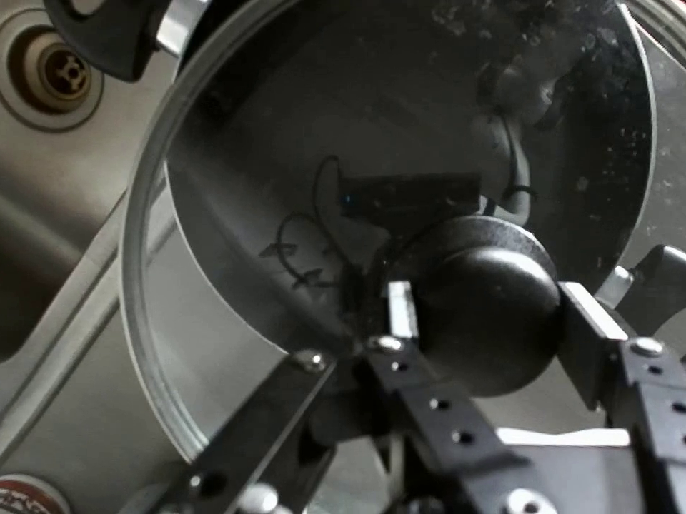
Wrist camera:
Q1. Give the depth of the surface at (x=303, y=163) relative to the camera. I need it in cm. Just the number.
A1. 20.2

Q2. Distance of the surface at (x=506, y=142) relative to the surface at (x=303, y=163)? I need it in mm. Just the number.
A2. 79

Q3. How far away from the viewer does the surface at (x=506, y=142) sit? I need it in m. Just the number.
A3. 0.198

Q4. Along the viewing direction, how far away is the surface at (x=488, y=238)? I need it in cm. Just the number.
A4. 16.6

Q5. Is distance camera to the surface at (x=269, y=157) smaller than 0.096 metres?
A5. no

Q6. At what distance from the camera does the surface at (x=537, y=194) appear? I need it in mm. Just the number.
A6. 203

